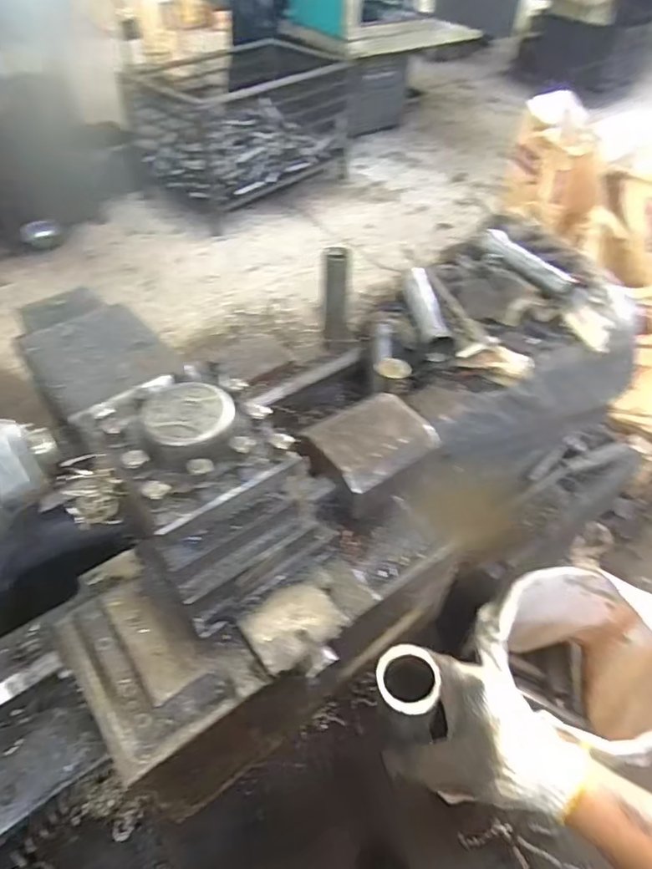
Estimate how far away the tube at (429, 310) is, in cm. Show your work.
Endpoints: (408, 268), (437, 341)
Actual span ≈ 13.7 cm
Apparent span = √((437 − 408)² + (341 − 268)²) = 79 px
Focal length ≈ 550 px
Distance from the camera = focal length × actual span ÷ apparent span = 550 × 13.7 ÷ 79 = 95.4 cm
